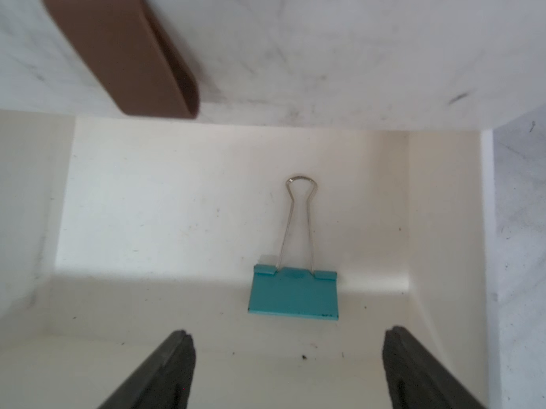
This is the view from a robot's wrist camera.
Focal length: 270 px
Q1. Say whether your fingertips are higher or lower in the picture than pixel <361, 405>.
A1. The fingertips are higher in the picture.

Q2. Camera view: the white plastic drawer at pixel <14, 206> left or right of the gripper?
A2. The answer is left.

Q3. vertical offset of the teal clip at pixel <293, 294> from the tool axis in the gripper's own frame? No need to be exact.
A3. In the tool frame, the vertical correction needed to align with the teal clip at pixel <293, 294> is 3 cm down.

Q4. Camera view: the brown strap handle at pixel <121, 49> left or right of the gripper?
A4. The answer is left.

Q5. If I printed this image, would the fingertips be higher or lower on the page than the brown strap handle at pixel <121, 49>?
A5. The fingertips are lower in the image.

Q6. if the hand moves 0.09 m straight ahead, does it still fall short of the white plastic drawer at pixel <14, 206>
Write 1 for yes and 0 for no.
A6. 0

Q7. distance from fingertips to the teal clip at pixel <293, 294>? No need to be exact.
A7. Around 6 cm to the teal clip at pixel <293, 294>.

